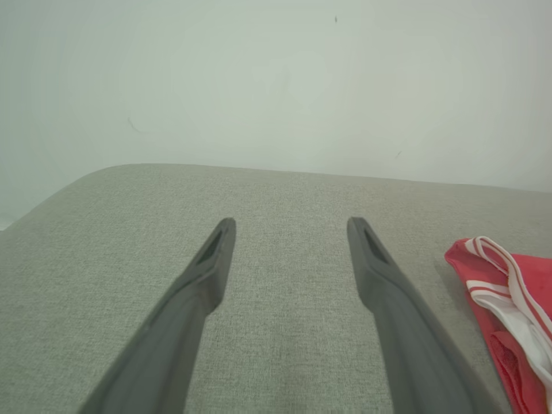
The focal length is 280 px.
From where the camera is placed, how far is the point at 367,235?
0.093m

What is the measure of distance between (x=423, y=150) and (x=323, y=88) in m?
0.273

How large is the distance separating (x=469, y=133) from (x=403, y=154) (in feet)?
0.498

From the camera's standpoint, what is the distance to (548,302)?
7.69 inches

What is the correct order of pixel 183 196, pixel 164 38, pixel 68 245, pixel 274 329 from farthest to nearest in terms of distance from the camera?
pixel 164 38 > pixel 183 196 > pixel 68 245 > pixel 274 329

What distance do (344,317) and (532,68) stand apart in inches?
27.47

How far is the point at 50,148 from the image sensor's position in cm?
64.9

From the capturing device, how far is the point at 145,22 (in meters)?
0.538

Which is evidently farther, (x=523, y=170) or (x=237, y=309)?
(x=523, y=170)

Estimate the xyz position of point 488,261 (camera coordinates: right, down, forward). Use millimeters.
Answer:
(179, 46, 221)

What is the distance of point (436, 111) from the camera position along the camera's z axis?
594 mm

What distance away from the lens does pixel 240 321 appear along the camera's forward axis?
214 millimetres

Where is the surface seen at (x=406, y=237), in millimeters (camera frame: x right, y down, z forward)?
(148, 35, 307)

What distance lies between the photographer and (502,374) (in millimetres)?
179

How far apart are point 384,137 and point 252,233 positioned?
1.498 feet

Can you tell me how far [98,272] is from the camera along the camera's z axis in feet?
0.844

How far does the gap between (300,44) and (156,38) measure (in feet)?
0.914

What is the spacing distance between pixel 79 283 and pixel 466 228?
1.374 feet

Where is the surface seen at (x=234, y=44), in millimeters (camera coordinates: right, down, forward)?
(-78, -315, 552)

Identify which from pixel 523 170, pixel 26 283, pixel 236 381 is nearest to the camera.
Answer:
pixel 236 381

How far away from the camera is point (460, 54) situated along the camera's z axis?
1.786 feet

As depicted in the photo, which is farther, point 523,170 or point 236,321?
point 523,170

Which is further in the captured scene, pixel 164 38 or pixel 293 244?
pixel 164 38
